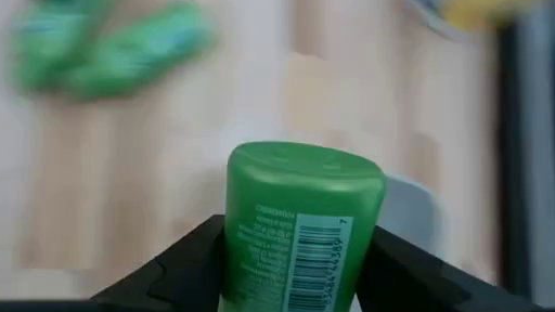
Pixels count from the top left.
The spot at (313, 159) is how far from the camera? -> 8.8 cm.
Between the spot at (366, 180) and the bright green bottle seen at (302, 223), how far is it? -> 1.7 cm.
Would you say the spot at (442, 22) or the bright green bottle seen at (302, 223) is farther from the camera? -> The spot at (442, 22).
